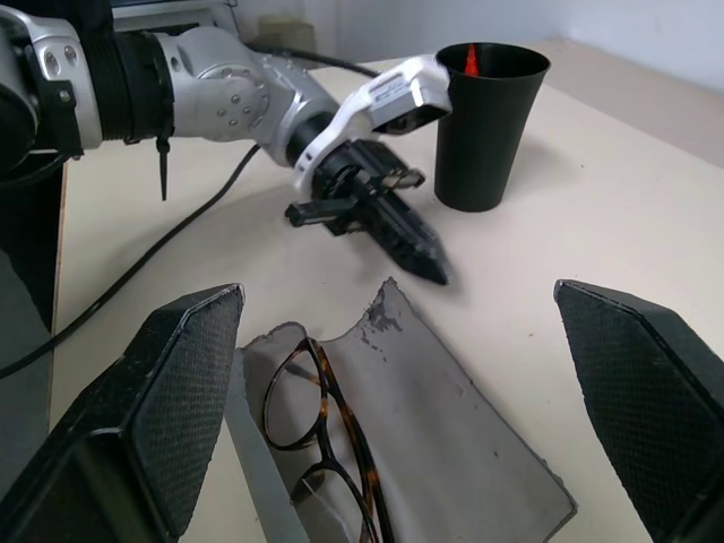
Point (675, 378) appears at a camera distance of 6 cm.
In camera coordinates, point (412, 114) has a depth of 27 cm.
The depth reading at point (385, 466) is 22 cm.
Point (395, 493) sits 21 cm from the camera.
